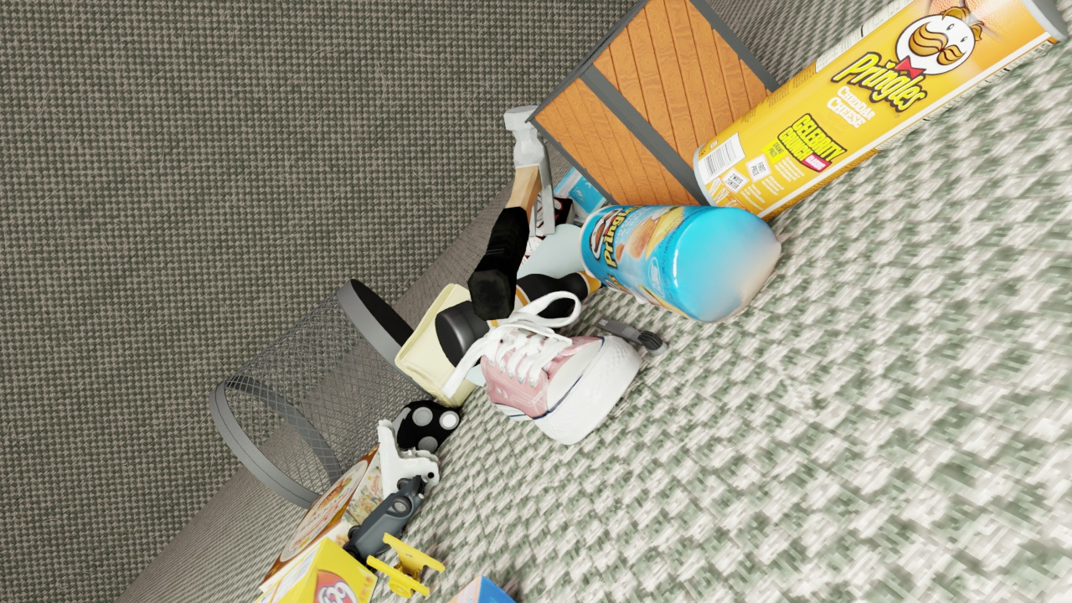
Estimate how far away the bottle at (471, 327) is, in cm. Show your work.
Opposite edges: (441, 347), (596, 279)
Actual size parallel to the image plane: about 16.2 cm
Size in pixels = sqrt((596 - 441)^2 + (347 - 279)^2) = 169 px
Focal length: about 770 px
Depth = focal length * actual size / size in pixels = 770 * 16.2 / 169 = 73.8 cm
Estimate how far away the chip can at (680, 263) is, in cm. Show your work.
Opposite edges: (580, 247), (779, 258)
Actual size parallel to the image plane: about 14.6 cm
Size in pixels = sqrt((779 - 580)^2 + (258 - 247)^2) = 199 px
Depth = focal length * actual size / size in pixels = 770 * 14.6 / 199 = 56.5 cm
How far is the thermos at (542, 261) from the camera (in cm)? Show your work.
Opposite edges: (465, 376), (584, 270)
Actual size parallel to the image plane: about 16.8 cm
Size in pixels = sqrt((584 - 465)^2 + (376 - 270)^2) = 159 px
Depth = focal length * actual size / size in pixels = 770 * 16.8 / 159 = 81.4 cm
